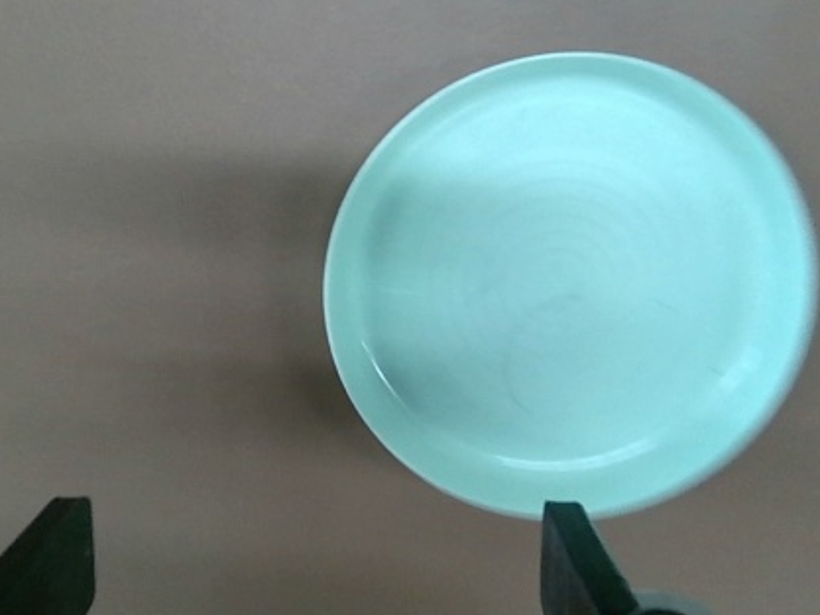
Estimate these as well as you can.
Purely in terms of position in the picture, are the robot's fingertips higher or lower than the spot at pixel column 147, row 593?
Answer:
Higher.
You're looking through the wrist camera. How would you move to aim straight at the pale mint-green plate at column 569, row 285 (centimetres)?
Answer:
9.0 centimetres to the right, 2.8 centimetres up.
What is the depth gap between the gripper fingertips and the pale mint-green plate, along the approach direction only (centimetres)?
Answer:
14.2 centimetres.
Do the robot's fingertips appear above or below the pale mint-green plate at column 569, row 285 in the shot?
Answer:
Below.
